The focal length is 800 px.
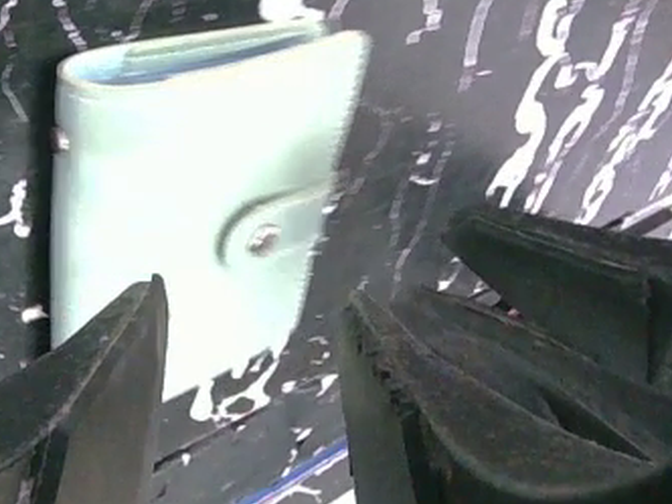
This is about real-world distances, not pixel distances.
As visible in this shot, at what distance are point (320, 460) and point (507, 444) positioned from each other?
0.327m

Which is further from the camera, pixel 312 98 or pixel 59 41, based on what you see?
pixel 312 98

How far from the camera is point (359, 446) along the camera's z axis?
12.5 cm

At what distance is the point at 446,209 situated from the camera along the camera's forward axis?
1.053ft

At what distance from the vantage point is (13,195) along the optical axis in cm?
16.8

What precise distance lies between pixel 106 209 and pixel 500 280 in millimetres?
100

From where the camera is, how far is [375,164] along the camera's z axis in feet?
0.865

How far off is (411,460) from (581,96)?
29.1cm

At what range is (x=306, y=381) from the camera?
33.2 centimetres

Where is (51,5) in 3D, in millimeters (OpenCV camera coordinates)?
(-55, -48, 146)

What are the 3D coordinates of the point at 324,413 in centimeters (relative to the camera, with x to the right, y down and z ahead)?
(-0.6, 7.3, 36.8)

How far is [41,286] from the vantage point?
0.626ft

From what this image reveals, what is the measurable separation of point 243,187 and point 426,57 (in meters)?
0.087

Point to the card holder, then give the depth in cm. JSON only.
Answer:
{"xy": [203, 193], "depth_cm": 18.2}

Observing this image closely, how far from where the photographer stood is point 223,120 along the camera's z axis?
170 mm

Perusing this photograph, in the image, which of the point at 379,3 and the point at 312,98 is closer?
the point at 312,98

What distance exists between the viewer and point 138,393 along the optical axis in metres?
0.123

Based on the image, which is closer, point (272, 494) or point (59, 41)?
point (59, 41)
